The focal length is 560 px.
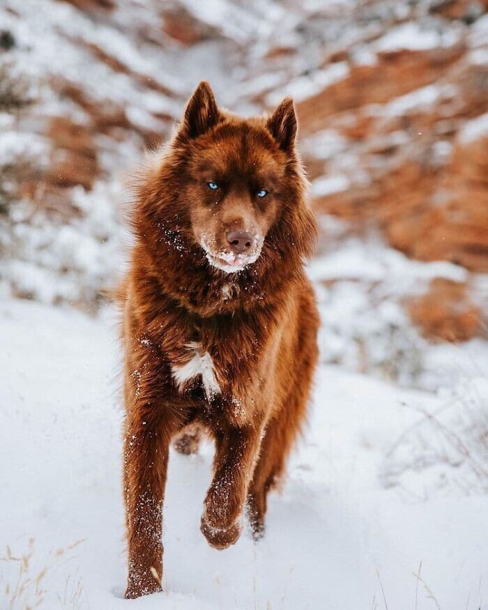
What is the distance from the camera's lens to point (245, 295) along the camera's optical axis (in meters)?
3.14

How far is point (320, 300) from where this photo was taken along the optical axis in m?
12.9

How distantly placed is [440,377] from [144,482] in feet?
20.9

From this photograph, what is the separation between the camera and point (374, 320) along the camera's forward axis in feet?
37.7

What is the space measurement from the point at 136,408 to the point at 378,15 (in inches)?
668

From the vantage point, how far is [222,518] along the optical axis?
115 inches

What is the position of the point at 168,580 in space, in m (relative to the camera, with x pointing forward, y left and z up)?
(3.01, 0.40, -1.47)

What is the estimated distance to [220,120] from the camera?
10.9 feet

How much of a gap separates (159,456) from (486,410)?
3402 mm

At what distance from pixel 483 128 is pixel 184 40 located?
1199 cm

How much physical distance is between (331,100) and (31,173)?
34.7 ft

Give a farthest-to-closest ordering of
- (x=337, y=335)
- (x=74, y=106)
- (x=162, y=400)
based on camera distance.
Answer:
(x=74, y=106) → (x=337, y=335) → (x=162, y=400)

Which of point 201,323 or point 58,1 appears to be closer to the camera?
point 201,323

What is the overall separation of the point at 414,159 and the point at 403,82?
258cm

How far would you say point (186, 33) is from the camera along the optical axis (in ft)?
66.5

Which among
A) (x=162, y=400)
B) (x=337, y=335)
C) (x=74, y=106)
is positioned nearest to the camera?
(x=162, y=400)

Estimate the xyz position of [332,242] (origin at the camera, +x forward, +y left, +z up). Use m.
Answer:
(15.02, -2.35, 1.65)

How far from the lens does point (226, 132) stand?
10.5ft

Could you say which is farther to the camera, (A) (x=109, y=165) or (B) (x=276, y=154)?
(A) (x=109, y=165)

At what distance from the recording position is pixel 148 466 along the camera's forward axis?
286cm

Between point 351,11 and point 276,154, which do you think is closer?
point 276,154

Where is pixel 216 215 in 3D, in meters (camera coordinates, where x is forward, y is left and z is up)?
(2.90, 0.14, 0.46)

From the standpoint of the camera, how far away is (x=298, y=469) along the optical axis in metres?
4.93
